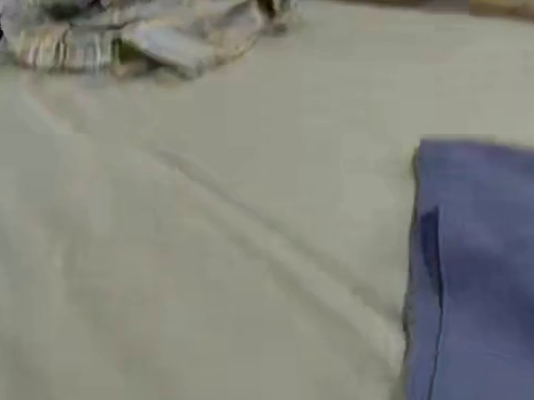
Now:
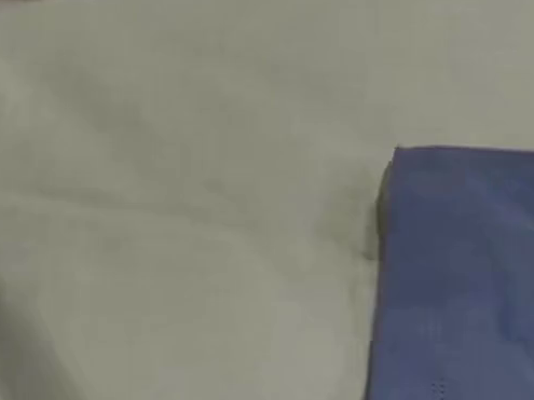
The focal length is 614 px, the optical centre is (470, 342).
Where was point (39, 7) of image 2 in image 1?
[169, 91]
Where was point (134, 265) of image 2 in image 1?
[294, 181]
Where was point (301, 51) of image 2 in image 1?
[362, 115]
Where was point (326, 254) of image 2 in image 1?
[393, 180]
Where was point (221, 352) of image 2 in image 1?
[348, 206]
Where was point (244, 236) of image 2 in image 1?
[351, 174]
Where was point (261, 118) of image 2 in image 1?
[348, 138]
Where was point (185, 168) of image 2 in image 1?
[312, 153]
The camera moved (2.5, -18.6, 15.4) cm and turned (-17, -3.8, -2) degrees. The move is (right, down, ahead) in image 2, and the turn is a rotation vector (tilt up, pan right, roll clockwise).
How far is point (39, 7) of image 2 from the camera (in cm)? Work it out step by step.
In image 1: (169, 91)
Lens distortion: too large to triangulate
Depth: about 26.8 cm
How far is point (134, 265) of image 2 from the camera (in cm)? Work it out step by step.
In image 1: (294, 181)
Lens distortion: too large to triangulate
Depth: about 17.7 cm
